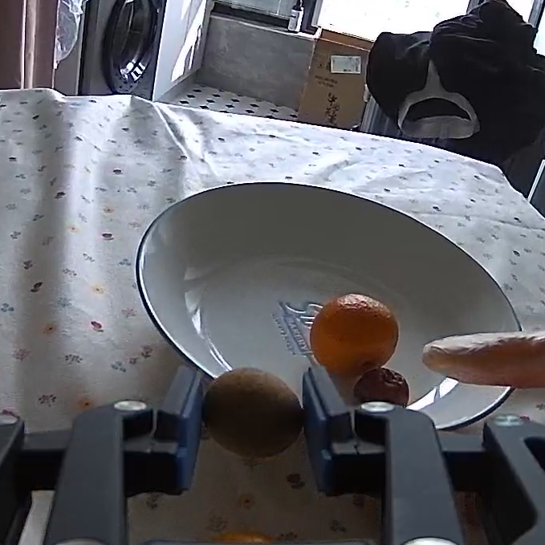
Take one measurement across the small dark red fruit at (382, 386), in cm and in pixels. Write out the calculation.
True size ≈ 2.5 cm
Opposite edges: (355, 384), (409, 388)
Size in the image = √((409 - 355)² + (388 - 384)²) = 54 px
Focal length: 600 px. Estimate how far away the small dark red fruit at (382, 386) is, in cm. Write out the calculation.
Distance from the camera = focal length · true size / size in the image = 600 · 2.5 / 54 = 27.8 cm
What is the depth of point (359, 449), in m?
0.10
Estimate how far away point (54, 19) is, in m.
1.27
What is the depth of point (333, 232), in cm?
38.0
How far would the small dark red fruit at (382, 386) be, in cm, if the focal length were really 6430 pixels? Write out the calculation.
Distance from the camera = focal length · true size / size in the image = 6430 · 2.5 / 54 = 297.7 cm
